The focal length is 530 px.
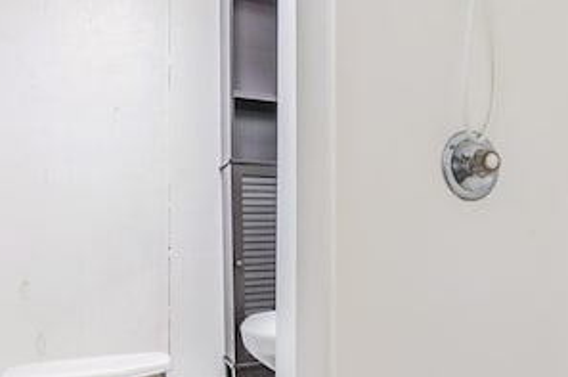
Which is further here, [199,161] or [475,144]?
[199,161]

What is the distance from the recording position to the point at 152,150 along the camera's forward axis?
2.31 metres

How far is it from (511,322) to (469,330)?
141 millimetres

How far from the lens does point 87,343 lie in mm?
2158

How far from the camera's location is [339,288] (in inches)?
44.7

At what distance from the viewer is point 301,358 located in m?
1.13

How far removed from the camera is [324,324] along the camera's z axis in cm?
114

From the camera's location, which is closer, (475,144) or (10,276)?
(475,144)

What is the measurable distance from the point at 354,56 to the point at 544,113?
562 millimetres

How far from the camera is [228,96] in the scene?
2251 mm

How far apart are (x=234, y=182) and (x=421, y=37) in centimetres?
110

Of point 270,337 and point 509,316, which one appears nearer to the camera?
point 509,316

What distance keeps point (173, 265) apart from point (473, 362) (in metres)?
1.40

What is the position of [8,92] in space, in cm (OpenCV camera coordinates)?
(-95, -31, 224)

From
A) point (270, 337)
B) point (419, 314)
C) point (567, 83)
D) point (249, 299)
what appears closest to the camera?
point (419, 314)

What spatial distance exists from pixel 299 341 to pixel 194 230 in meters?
1.24

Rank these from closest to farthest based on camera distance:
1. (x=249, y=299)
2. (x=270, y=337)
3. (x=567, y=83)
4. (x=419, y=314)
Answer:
1. (x=419, y=314)
2. (x=567, y=83)
3. (x=270, y=337)
4. (x=249, y=299)

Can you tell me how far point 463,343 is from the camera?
120cm

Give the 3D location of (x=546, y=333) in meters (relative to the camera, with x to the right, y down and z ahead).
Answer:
(0.71, 0.39, 1.28)

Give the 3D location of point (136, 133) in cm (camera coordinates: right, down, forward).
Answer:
(-54, -20, 231)

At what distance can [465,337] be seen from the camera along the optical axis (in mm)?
1202

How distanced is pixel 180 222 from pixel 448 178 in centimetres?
135

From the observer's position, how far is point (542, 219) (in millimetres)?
1314
